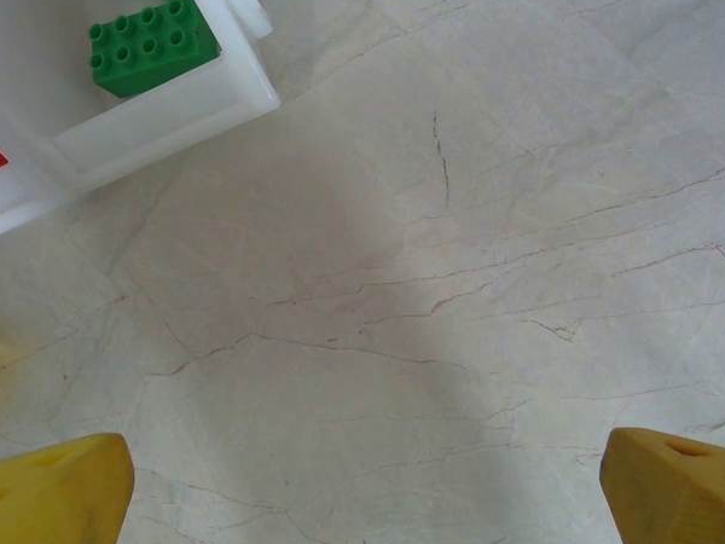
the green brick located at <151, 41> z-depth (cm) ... 24
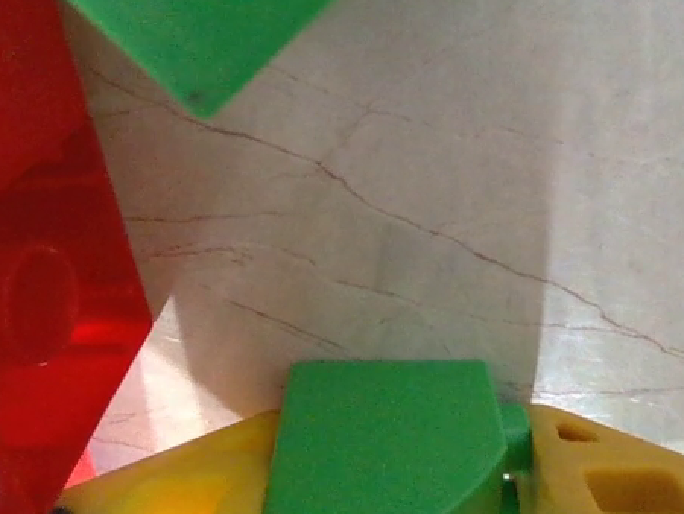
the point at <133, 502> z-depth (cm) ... 7
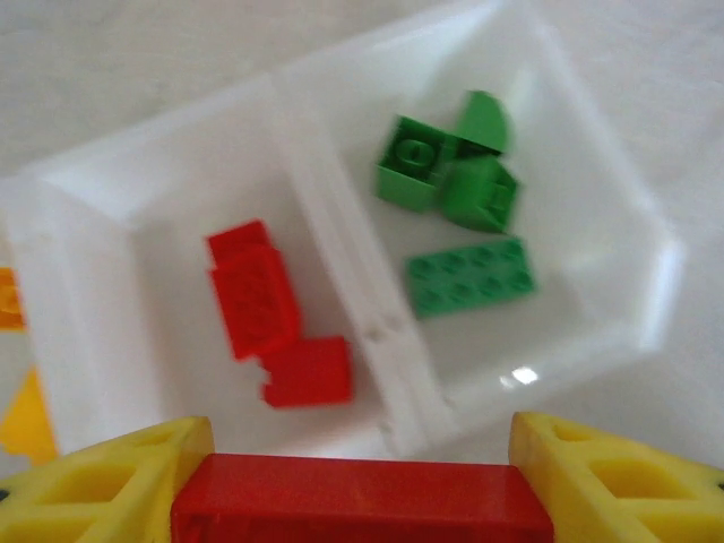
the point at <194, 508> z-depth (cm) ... 7
